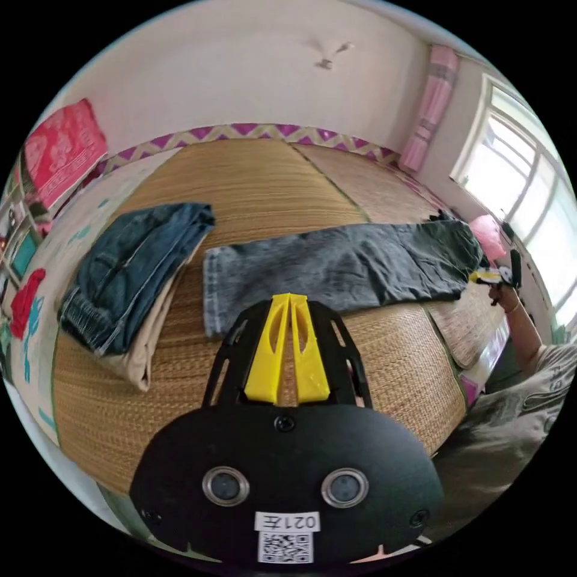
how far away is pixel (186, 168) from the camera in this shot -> It's about 0.778 metres away.
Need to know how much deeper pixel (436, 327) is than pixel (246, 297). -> Looks like 0.056 metres.
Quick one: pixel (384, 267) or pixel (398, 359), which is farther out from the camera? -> It's pixel (384, 267).
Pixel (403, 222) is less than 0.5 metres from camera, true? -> No
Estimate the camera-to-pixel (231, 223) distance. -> That's 0.499 metres.
